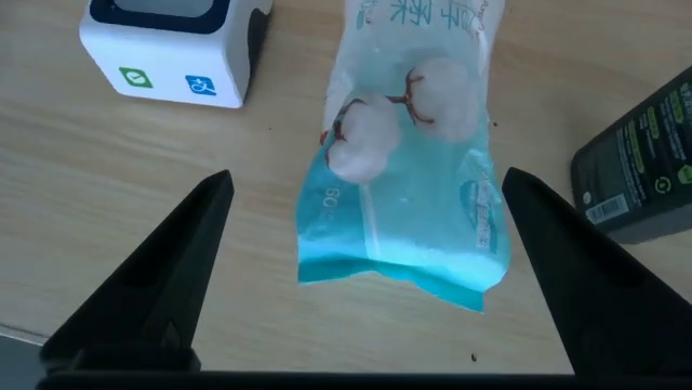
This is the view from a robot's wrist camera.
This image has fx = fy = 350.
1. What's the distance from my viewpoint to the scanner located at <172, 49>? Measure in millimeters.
approximately 212 millimeters
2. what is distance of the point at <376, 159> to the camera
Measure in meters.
approximately 0.174 meters
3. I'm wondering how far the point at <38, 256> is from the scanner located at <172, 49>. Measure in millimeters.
approximately 157 millimeters
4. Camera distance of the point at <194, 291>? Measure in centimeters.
approximately 9.1 centimeters
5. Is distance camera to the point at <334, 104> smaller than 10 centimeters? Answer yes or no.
no
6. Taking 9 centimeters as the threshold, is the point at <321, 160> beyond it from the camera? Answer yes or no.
yes
